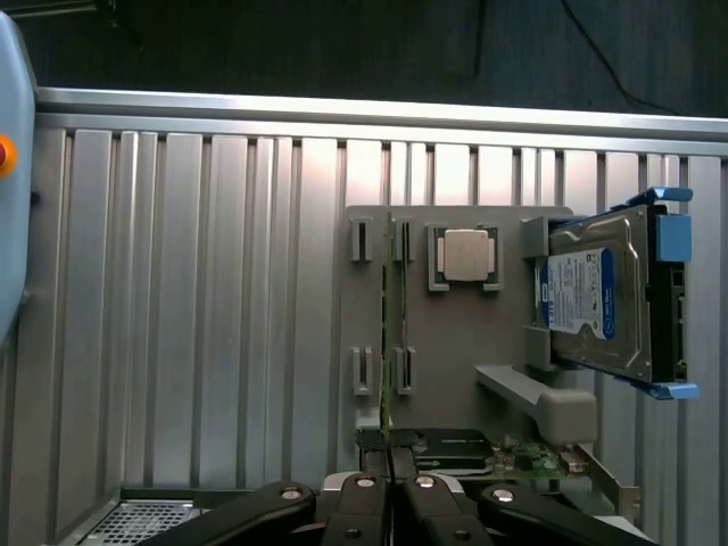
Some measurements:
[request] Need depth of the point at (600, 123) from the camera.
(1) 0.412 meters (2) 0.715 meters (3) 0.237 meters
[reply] 1
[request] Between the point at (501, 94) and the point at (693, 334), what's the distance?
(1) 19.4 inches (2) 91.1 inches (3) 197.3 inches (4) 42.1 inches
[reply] 4
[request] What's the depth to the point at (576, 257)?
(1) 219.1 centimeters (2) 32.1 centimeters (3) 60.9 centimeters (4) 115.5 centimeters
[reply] 2
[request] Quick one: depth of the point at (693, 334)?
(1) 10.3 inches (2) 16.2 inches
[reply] 2
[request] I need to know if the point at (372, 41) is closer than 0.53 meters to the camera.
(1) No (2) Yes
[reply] 1
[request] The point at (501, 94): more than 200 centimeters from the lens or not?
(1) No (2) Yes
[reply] 1
